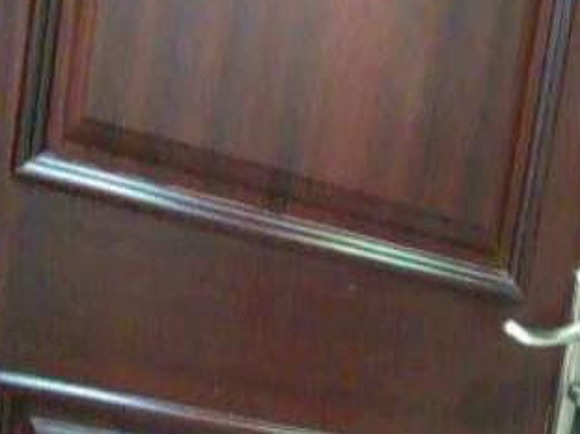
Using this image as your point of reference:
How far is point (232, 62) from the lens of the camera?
54.0cm

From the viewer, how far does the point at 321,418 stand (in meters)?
0.549

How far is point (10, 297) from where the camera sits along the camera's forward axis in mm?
537

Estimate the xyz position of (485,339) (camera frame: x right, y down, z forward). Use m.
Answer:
(0.186, 0.086, 0.551)

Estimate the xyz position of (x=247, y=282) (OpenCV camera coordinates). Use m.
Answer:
(-0.035, 0.043, 0.543)

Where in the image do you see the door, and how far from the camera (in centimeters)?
[290,213], 54.4 centimeters

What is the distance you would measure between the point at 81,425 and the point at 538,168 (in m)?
0.445

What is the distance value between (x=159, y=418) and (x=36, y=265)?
139mm

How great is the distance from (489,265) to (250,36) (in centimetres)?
26.4

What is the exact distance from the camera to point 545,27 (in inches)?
21.58

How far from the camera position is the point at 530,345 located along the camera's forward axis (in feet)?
1.657

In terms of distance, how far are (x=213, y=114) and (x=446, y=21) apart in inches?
8.45

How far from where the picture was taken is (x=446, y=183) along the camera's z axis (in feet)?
1.799

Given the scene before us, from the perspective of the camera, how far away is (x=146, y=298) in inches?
21.28

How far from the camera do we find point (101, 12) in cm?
53.5
